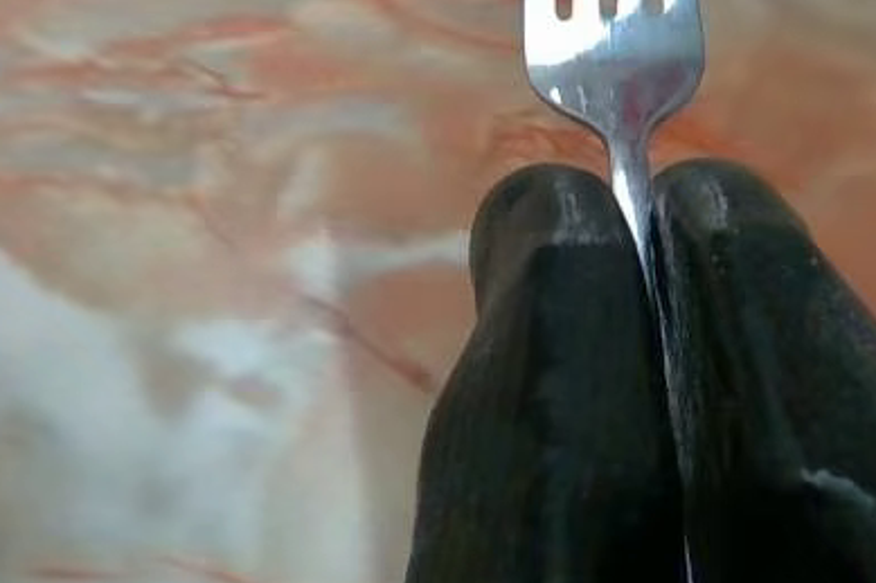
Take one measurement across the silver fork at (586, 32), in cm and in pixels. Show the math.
True size ~ 2.4 cm
Endpoints: (523, 38), (700, 22)
Size in pixels = sqrt((700 - 523)**2 + (38 - 22)**2) = 178 px
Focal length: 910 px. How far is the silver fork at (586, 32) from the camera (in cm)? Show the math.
Depth = focal length * true size / size in pixels = 910 * 2.4 / 178 = 12.3 cm
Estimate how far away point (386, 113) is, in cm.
21.7
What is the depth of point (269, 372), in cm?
17.0
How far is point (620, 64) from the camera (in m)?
0.117
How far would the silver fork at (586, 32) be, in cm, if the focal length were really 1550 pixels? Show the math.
Depth = focal length * true size / size in pixels = 1550 * 2.4 / 178 = 20.9 cm
